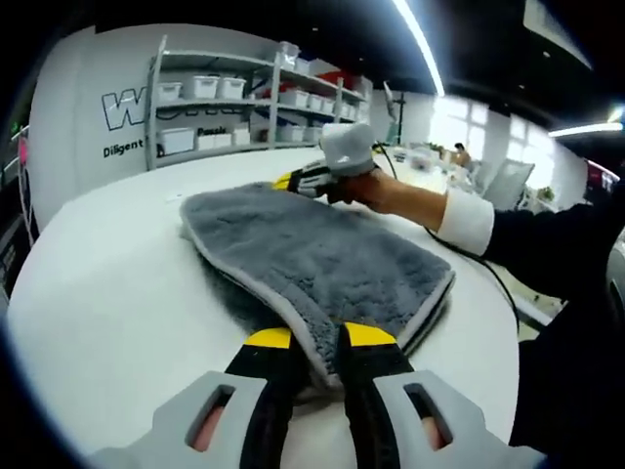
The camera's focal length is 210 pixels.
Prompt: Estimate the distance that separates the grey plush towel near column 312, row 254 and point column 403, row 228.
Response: 19.8 centimetres

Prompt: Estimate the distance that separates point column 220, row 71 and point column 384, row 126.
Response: 453.6 centimetres

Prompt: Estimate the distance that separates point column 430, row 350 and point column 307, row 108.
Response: 334.4 centimetres

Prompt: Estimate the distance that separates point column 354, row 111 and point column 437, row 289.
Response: 467.5 centimetres

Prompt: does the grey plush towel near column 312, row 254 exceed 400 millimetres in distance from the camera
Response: no

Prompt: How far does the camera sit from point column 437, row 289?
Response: 14.2 centimetres

